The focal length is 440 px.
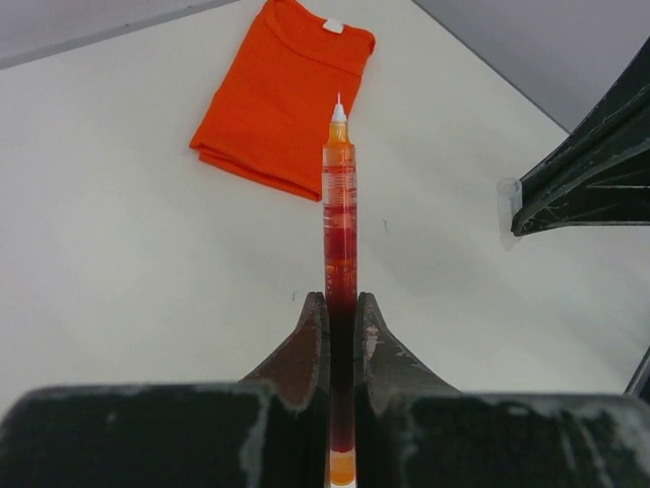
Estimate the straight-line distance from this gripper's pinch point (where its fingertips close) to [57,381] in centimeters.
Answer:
31.1

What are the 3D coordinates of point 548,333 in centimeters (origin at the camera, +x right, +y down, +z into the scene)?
(24.8, 9.9, 46.8)

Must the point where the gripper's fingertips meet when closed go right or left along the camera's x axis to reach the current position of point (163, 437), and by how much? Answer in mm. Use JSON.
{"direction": "left", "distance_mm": 19}

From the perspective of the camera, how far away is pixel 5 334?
363 mm

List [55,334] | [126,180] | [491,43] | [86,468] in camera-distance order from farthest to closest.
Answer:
[491,43]
[126,180]
[55,334]
[86,468]

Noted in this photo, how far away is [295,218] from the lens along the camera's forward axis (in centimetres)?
47.1

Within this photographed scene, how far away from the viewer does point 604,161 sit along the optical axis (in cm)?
18.2

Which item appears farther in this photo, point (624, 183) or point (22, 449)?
point (624, 183)

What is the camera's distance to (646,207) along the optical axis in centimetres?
20.1

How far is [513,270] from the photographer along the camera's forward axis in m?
0.50

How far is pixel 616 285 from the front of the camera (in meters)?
0.52

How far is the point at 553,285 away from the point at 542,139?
0.796ft

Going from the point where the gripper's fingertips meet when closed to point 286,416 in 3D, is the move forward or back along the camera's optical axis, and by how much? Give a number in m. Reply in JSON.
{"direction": "back", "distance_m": 0.107}

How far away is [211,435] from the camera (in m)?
0.03

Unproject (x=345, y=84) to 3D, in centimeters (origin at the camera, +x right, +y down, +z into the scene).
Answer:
(2.8, -20.6, 56.6)

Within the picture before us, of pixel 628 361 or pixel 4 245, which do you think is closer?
pixel 4 245

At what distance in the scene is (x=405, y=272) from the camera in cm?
46.7

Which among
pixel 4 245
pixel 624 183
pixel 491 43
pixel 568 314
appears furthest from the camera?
pixel 491 43

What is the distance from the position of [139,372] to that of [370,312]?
0.31m

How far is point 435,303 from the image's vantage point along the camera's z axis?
1.498 feet

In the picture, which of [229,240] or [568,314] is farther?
[568,314]

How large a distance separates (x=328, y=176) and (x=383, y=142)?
45.1cm

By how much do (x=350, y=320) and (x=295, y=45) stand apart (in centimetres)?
53.7

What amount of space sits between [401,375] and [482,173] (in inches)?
21.04

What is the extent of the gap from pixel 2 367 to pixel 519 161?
2.000 feet

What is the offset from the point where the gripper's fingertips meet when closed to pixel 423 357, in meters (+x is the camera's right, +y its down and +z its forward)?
(0.089, 0.092, 0.275)

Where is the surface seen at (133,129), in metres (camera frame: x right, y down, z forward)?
(-0.205, -0.123, 0.483)
